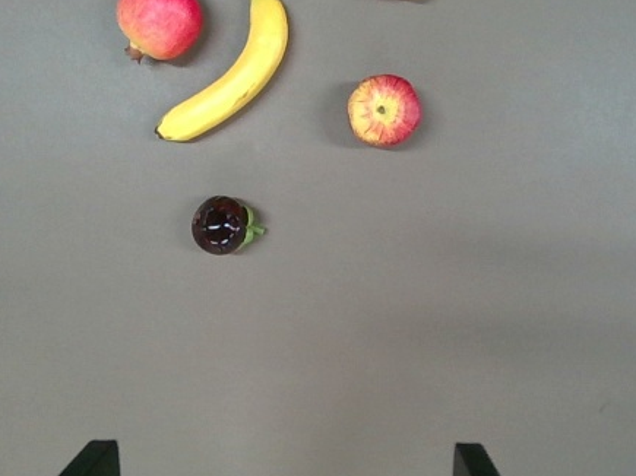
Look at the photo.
distance the apple at (383, 105) to the banana at (205, 110) (meters) = 0.181
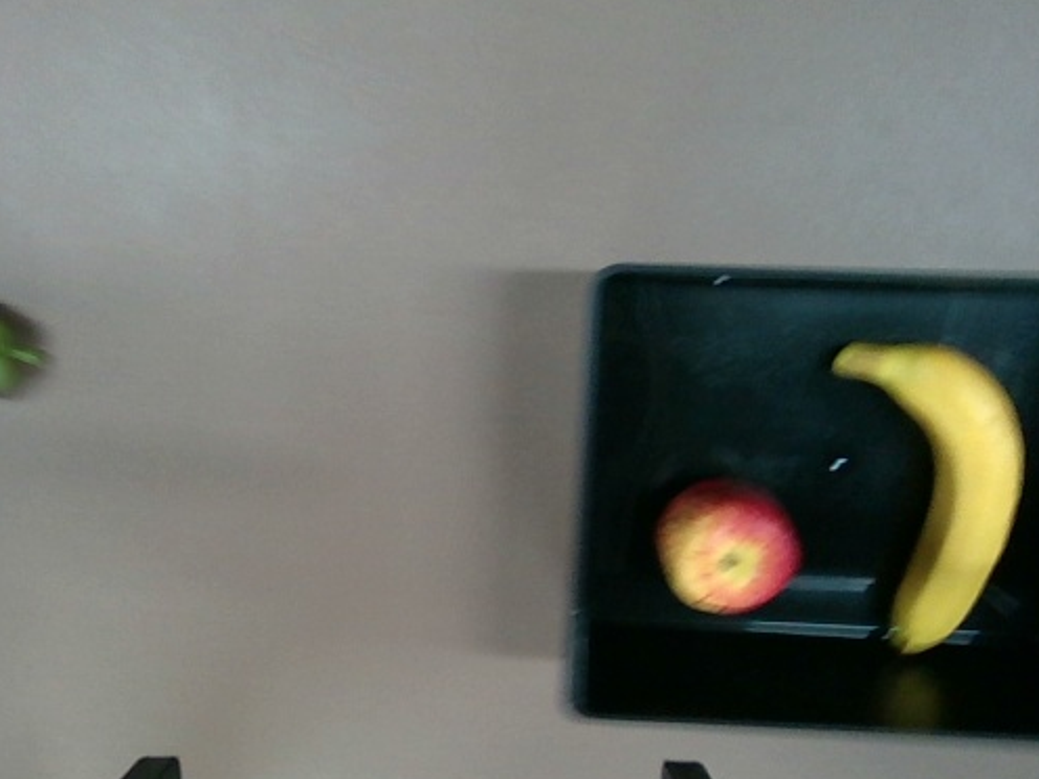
distance the banana at (947, 392) to the apple at (727, 545) (meters) = 0.145
